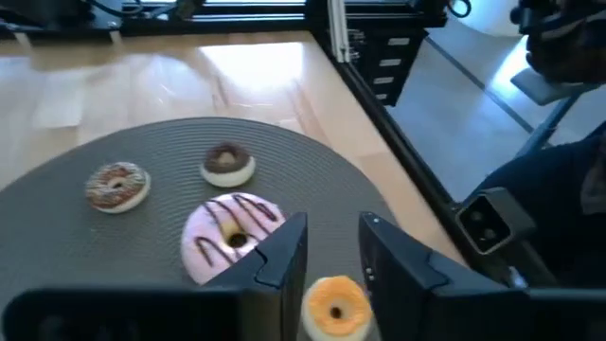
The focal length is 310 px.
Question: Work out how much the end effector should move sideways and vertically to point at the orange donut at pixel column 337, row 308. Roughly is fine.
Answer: Right by 0 inches / down by 4 inches

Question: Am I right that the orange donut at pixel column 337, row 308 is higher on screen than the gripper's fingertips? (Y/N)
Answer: N

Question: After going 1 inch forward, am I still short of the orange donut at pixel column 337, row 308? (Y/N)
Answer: Y

